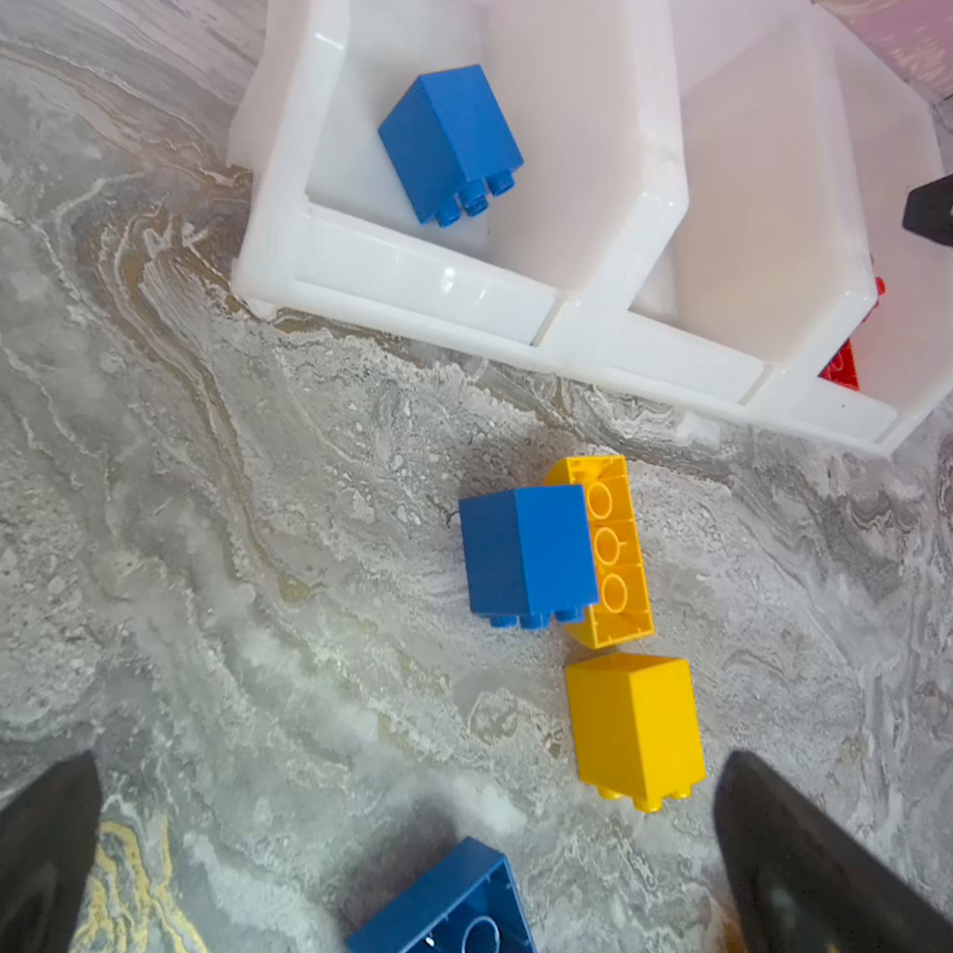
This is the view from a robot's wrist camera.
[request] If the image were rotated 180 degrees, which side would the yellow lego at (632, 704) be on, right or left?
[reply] left
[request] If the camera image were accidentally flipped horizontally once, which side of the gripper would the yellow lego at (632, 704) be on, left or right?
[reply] left
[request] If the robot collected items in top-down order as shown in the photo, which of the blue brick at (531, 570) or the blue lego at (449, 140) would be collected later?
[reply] the blue brick
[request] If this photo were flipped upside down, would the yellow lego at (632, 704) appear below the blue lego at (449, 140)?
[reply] no
